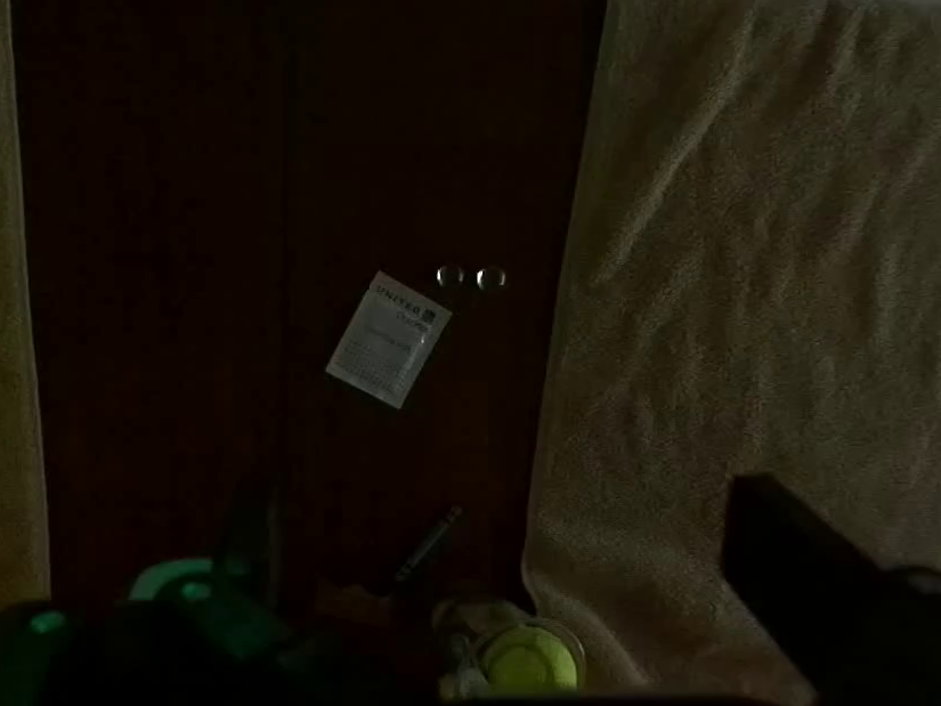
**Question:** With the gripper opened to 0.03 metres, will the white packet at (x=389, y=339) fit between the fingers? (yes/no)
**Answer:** no

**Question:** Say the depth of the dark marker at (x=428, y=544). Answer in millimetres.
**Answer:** The dark marker at (x=428, y=544) is at a depth of 635 millimetres.

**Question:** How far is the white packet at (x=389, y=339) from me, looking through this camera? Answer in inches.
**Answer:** Seen from the camera, the white packet at (x=389, y=339) lies at a depth of 23.4 inches.

